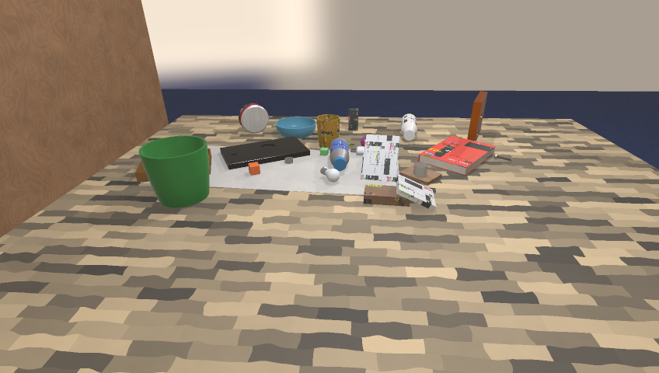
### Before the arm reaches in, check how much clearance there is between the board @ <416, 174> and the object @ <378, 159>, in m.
Around 0.006 m

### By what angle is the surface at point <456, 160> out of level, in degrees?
Around 2°

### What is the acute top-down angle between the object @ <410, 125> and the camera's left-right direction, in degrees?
Around 80°

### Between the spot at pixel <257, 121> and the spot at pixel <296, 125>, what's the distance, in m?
Around 0.124 m

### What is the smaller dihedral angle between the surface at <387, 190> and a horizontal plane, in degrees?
Around 0°

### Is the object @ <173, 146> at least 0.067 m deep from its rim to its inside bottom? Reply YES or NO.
YES

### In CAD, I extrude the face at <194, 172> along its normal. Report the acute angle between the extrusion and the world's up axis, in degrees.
Around 85°

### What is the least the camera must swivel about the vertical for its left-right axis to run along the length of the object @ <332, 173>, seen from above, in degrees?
Around 50°

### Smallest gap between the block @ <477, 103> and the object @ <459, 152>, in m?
Around 0.009 m

